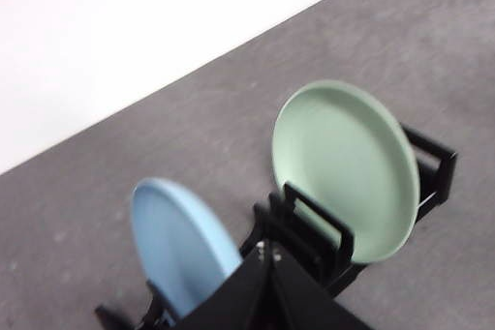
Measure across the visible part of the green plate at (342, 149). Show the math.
Physical size ≈ 18.6 cm
Edge pixels: (287, 101), (411, 227)
Size in the image = sqrt((411 - 287)^2 + (227 - 101)^2) = 177 px
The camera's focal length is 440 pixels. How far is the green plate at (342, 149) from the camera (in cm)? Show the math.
Depth = focal length * physical size / size in the image = 440 * 18.6 / 177 = 46.2 cm
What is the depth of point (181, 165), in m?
0.66
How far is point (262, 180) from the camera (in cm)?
61.8
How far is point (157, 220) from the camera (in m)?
0.44
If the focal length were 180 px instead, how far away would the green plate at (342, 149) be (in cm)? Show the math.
Depth = focal length * physical size / size in the image = 180 * 18.6 / 177 = 18.9 cm
